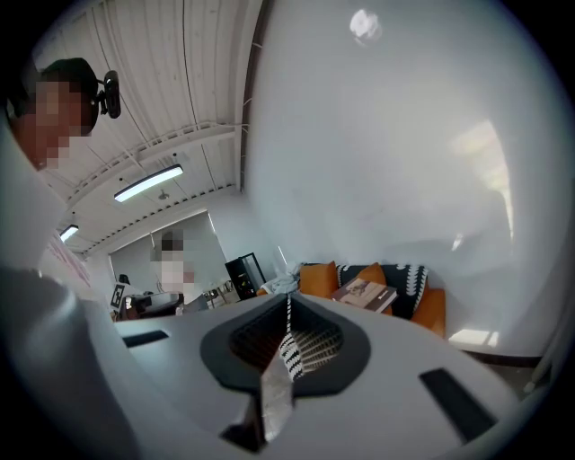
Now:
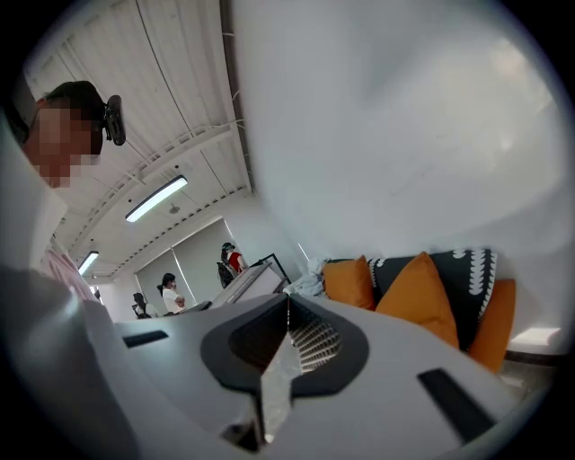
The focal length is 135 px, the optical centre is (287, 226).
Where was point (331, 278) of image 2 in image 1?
[305, 279]
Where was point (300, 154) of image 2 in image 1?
[294, 171]
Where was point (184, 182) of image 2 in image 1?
[179, 172]
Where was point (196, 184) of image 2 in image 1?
[189, 175]
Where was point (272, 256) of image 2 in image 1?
[251, 255]
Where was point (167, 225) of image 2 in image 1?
[151, 209]
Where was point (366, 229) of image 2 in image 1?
[337, 241]
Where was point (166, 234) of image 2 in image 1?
[148, 218]
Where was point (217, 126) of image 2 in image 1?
[223, 125]
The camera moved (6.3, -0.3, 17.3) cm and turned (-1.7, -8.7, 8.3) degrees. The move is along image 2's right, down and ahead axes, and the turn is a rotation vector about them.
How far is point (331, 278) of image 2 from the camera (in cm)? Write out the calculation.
Same point in image 1: (305, 279)
Lens distortion: small
Without the rotation = (305, 279) rotated by (1.7, 8.7, -8.3) degrees = (334, 272)
Disparity in y = 272 - 278 = -6 px, too small to triangulate
Depth by eye: about 95.9 cm
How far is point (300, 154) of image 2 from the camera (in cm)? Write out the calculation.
Same point in image 1: (294, 171)
Lens distortion: small
Without the rotation = (294, 171) rotated by (1.7, 8.7, -8.3) degrees = (306, 163)
Disparity in y = 163 - 154 = 9 px, too small to triangulate
Depth by eye: about 88.4 cm
